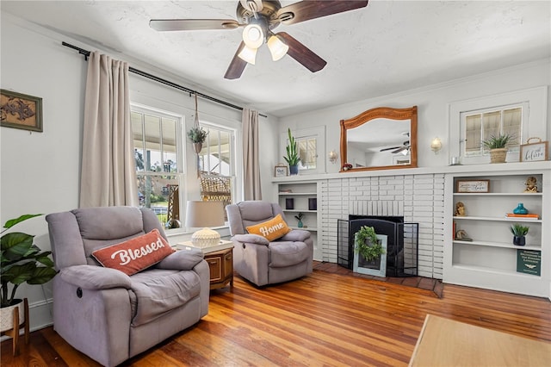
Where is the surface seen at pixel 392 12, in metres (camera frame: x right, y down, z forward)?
(0.93, -1.36, 2.09)

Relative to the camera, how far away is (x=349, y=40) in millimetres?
2514

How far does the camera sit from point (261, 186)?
461cm

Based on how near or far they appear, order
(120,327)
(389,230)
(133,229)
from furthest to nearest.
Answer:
(389,230) → (133,229) → (120,327)

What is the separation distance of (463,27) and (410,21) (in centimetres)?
52

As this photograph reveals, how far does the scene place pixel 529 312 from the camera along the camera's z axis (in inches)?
97.8

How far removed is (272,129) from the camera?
497 centimetres

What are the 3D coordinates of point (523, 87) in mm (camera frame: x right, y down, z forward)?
(2876, -1111, 3055)

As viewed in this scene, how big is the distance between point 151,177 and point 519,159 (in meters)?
4.30

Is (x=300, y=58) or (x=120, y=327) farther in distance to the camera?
(x=300, y=58)

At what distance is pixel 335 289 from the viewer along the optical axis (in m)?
3.09

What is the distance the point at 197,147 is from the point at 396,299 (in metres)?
2.94

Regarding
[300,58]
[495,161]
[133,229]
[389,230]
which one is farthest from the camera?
[389,230]

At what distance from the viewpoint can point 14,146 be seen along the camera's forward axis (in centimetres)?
212

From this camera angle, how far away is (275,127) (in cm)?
503

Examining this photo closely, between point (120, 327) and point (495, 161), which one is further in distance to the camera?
point (495, 161)

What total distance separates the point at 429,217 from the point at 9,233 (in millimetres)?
4330

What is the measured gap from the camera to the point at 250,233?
3.46 metres

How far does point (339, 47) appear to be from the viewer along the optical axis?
264 centimetres

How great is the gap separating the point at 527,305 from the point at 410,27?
293cm

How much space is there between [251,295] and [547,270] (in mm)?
3166

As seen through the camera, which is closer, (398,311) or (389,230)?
(398,311)

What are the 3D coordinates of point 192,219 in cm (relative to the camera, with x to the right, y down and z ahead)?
(-84, 36, 266)
